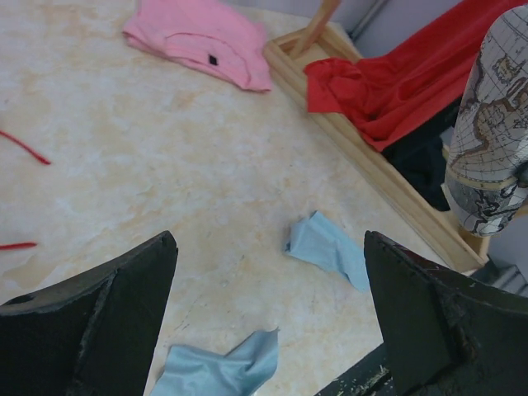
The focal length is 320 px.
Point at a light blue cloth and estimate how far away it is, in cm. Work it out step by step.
Position in the image: (195, 371)
Endpoints: (166, 362), (277, 362)
Apparent span = 277 − 166 = 111 px
Real span ≈ 11.9 cm
Depth = focal length × real span / apparent span = 320 × 11.9 / 111 = 34.3 cm
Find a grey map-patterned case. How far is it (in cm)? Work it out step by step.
Position in the image: (484, 195)
Endpoints: (486, 35), (486, 235)
Apparent span = 235 − 35 = 200 px
Real span ≈ 14.0 cm
Depth = focal length × real span / apparent span = 320 × 14.0 / 200 = 22.4 cm
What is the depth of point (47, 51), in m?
0.427
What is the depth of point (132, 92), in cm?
46.0
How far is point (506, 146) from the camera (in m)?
0.191
